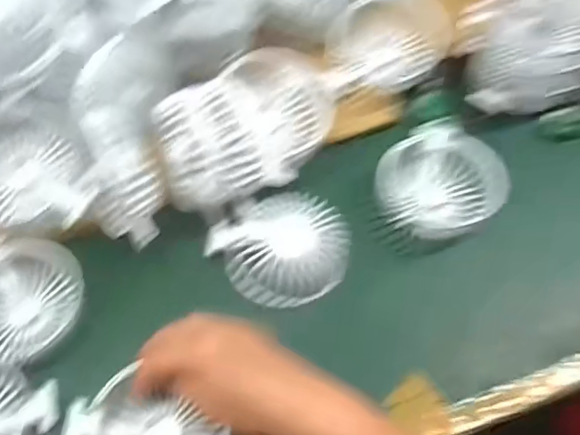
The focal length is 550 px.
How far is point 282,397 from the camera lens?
319 millimetres

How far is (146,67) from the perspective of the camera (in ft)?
1.44

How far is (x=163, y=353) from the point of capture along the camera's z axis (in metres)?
0.33

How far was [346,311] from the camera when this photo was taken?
0.63 meters

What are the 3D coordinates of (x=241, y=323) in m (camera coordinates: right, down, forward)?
(-0.033, 0.068, 0.341)

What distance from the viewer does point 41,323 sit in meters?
0.38

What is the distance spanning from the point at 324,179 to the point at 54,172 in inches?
10.47

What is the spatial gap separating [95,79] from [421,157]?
0.902ft

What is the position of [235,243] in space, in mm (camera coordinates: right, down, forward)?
(-44, 22, 417)

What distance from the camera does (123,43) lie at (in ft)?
1.34

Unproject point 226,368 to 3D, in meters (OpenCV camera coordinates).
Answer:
(-0.040, 0.092, 0.321)

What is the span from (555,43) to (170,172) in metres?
0.35

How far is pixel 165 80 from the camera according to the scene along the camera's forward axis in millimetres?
459

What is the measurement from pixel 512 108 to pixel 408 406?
288mm

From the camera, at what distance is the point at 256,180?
1.367ft

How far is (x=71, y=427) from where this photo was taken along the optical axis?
0.34 meters

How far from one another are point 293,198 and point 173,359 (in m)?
0.16
